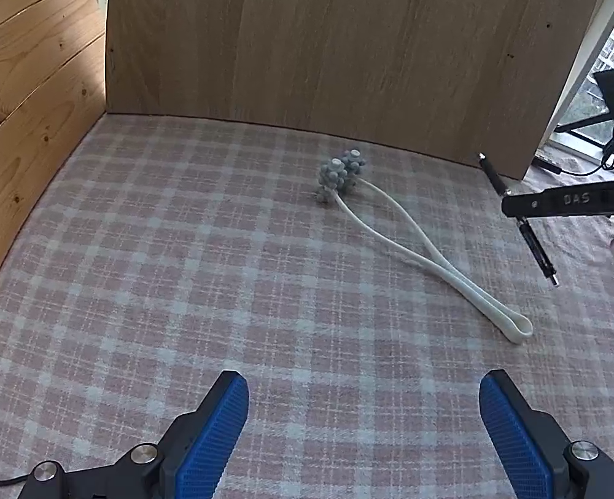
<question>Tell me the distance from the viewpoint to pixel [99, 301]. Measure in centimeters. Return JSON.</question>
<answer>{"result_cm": 26.7}</answer>
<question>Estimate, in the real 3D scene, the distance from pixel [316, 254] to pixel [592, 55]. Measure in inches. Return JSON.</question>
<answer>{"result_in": 18.8}</answer>
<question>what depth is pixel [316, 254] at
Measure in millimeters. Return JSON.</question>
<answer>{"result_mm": 318}</answer>
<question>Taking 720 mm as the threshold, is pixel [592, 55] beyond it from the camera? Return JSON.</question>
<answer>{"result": false}</answer>
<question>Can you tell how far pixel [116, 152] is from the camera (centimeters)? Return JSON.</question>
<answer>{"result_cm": 37.8}</answer>
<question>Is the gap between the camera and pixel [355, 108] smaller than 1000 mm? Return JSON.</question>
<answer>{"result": true}</answer>
